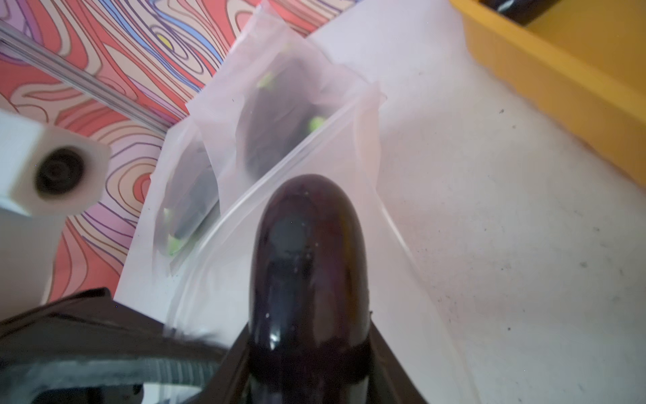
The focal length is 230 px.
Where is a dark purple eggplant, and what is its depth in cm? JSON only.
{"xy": [308, 291], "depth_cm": 7.5}
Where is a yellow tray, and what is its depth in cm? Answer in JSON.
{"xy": [573, 59], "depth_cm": 11.6}
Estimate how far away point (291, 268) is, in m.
0.08
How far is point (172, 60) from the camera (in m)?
0.52
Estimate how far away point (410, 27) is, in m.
0.28
